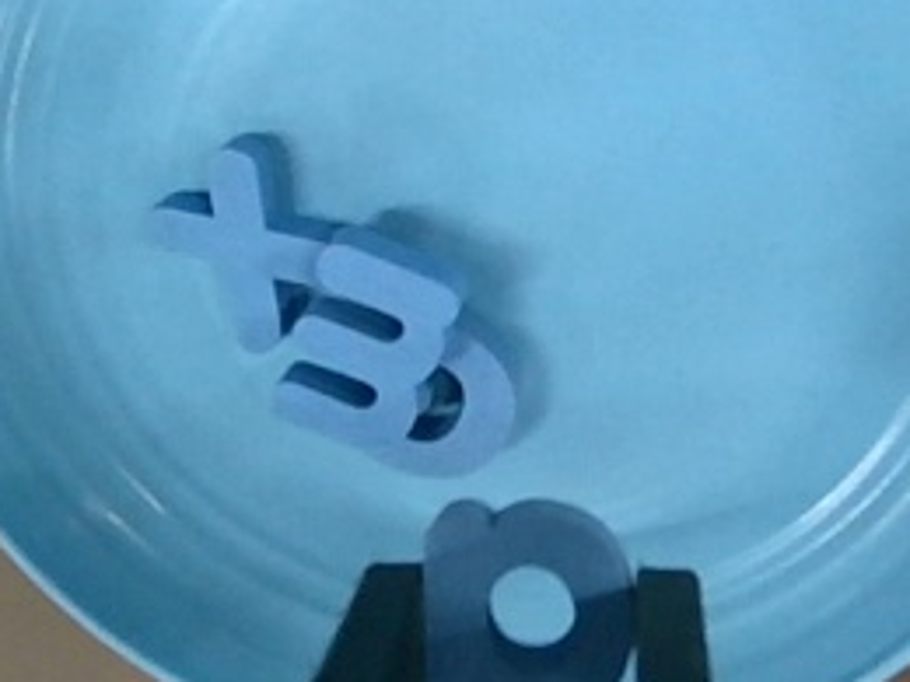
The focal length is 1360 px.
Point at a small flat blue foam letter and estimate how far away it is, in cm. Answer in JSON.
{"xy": [526, 641], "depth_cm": 14.8}
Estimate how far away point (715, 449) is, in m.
0.244
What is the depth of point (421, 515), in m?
0.254
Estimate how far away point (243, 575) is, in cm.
25.2
